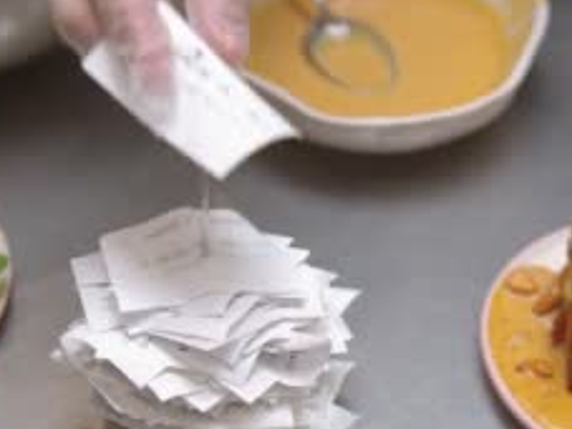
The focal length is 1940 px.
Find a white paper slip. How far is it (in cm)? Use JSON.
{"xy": [195, 102], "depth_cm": 73.7}
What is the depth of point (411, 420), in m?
0.841
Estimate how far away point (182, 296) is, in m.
0.772
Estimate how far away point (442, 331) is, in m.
0.877
